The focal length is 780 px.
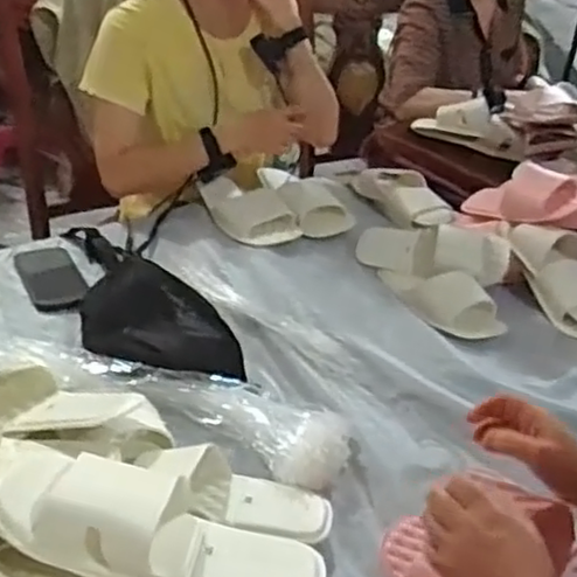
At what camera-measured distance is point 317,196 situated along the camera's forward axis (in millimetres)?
1260

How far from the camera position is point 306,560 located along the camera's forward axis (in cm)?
64.1

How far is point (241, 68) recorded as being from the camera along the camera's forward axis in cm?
129.7

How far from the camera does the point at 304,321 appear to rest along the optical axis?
1.020 meters

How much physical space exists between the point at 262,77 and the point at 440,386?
0.642 m

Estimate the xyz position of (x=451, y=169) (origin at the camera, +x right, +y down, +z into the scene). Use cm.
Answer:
(28.8, -20.9, 137.3)

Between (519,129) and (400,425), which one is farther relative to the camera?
(519,129)

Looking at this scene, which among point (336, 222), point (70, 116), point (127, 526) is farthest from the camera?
point (70, 116)

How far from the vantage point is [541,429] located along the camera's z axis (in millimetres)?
707

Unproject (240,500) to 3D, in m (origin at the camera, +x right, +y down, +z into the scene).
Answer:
(-0.045, 0.198, 0.718)

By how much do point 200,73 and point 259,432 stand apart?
0.707 metres

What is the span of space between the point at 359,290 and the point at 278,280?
0.393ft

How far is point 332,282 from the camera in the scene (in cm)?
113.1

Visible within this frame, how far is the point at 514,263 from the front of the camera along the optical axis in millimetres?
1117

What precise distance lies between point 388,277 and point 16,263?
53.1 cm

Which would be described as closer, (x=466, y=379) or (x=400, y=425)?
(x=400, y=425)

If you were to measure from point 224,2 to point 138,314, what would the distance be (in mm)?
587

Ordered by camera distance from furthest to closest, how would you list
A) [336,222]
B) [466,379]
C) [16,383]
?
[336,222]
[466,379]
[16,383]

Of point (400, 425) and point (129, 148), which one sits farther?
point (129, 148)

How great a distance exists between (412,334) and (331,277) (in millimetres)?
145

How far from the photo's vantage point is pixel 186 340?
0.897 metres

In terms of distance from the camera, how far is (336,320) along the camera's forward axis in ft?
3.637

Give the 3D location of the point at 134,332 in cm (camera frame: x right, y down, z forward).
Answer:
(-17.6, 5.0, 89.1)
